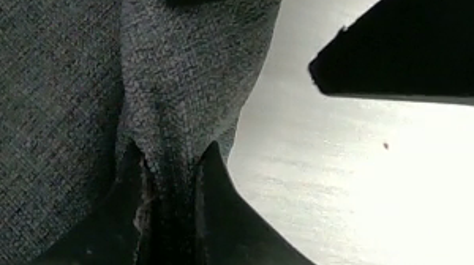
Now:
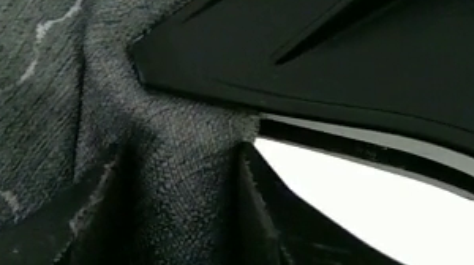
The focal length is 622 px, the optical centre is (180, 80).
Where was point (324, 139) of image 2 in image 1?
moved
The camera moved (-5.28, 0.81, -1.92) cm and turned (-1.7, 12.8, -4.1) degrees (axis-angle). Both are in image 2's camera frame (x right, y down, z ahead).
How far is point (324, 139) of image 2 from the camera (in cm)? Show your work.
Same point in image 1: it moved, so can't triangulate
Depth ≈ 14.5 cm
